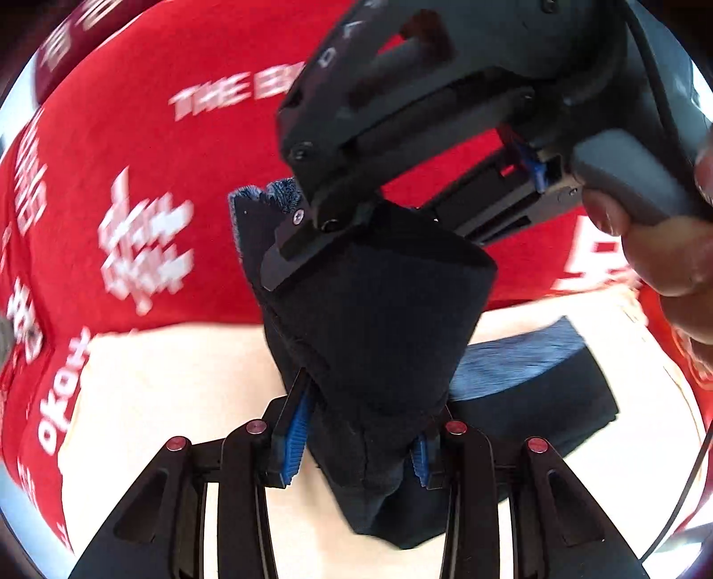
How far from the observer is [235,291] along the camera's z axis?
33.7 centimetres

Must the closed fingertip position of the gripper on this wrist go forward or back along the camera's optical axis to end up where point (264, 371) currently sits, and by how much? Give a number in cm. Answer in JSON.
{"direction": "forward", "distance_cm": 21.8}

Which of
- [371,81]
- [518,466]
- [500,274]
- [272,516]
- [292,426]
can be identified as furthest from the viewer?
[500,274]

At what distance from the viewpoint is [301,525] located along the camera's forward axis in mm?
220

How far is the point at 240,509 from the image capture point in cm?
4.9

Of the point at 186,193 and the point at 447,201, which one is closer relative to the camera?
the point at 447,201

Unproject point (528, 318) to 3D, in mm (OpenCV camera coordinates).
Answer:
(257, 24, 359)

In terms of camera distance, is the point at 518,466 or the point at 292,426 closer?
the point at 518,466

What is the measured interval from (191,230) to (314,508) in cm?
35.6

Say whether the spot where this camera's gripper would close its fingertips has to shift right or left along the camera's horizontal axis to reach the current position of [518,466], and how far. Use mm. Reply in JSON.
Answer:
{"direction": "right", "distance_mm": 50}

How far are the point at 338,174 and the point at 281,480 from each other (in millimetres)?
87

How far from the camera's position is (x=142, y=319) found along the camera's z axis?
352mm

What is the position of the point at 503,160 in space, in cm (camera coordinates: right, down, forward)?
(5.3, -5.2, 8.1)

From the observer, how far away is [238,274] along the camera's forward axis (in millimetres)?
323

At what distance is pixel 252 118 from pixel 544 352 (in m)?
0.44

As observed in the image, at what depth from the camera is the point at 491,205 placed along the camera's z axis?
8.7cm

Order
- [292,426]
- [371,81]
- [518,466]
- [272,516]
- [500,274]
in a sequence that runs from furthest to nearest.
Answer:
[500,274]
[272,516]
[292,426]
[518,466]
[371,81]

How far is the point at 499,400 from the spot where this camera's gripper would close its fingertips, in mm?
211

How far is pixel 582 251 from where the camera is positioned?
0.982ft

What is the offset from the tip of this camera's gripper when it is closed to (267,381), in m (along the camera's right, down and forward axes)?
(-0.121, 0.069, 0.210)

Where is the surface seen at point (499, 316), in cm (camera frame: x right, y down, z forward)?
(20.5, 2.0, 36.3)

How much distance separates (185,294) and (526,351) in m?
0.45

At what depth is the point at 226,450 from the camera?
0.224 ft

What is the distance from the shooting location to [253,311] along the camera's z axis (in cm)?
36.1

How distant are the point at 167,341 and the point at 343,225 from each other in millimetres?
435

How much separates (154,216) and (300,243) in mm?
324

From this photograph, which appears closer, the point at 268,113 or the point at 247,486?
the point at 247,486
